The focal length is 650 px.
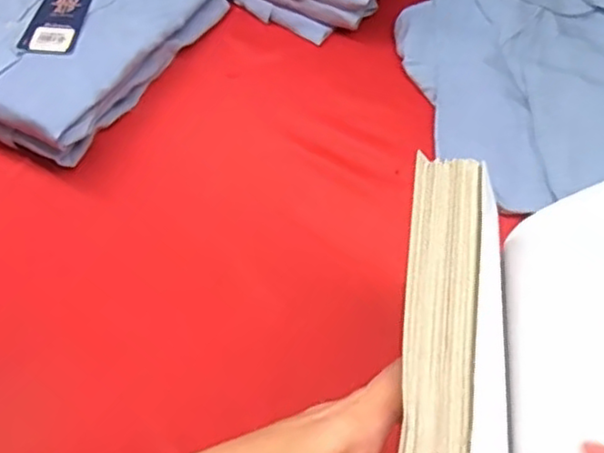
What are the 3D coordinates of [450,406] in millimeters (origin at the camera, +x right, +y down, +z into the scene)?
(59, 72, 277)

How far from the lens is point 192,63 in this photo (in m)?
0.63

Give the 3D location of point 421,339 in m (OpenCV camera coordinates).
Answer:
(0.050, 0.048, 0.291)

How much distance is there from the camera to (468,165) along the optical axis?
33.3 cm

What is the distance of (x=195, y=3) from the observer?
2.067ft

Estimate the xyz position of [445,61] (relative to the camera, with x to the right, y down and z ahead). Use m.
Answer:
(0.128, -0.154, 0.606)

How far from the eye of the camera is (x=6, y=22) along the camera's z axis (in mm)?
582

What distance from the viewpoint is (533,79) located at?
1.960 ft

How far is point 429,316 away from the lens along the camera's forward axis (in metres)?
0.30

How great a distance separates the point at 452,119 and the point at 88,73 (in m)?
0.32

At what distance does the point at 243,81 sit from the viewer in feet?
2.06

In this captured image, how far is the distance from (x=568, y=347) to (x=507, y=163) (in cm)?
27.9

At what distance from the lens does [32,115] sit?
0.52 meters

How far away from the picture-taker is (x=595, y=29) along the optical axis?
62.4 cm

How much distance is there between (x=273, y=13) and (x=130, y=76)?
0.16 meters
